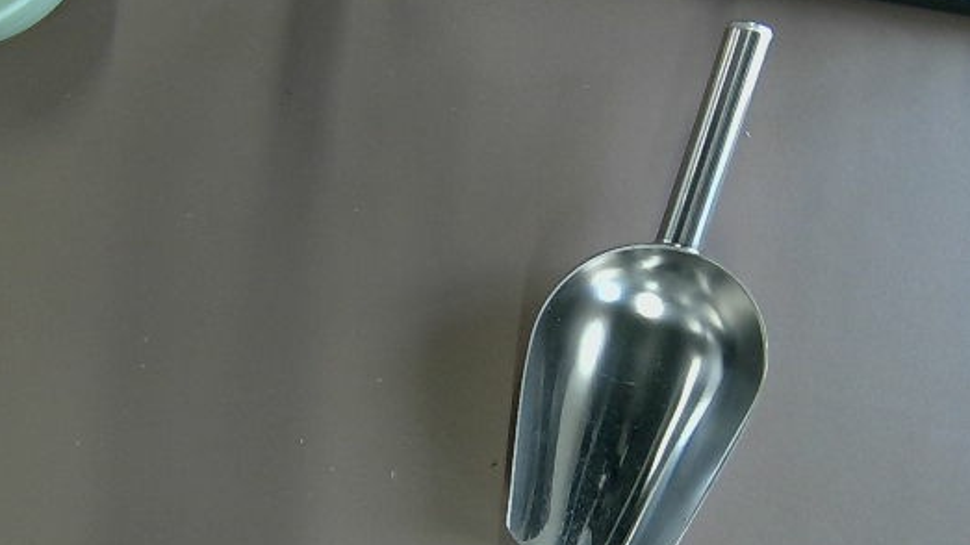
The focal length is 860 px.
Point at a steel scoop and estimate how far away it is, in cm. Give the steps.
Position in the image: (642, 375)
Opposite edges: (589, 259), (765, 347)
Size in pixels = sqrt((765 - 589)^2 + (347 - 259)^2) = 197 px
Real size ≈ 8.0 cm
Distance from the camera = focal length * real size / size in pixels = 860 * 8.0 / 197 = 34.9 cm
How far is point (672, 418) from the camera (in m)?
0.36
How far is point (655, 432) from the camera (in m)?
0.37
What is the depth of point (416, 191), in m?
0.39
